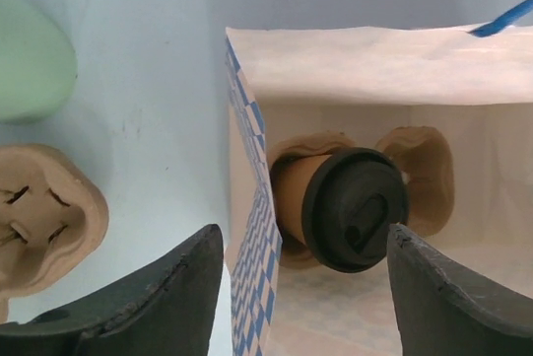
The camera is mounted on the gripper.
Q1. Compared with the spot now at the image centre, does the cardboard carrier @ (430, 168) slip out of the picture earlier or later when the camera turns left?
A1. Earlier.

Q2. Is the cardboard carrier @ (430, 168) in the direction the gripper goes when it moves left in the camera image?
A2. No.

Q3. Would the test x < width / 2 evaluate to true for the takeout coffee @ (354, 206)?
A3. No.

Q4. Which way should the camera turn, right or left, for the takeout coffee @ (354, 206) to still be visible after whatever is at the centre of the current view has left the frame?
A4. Right.

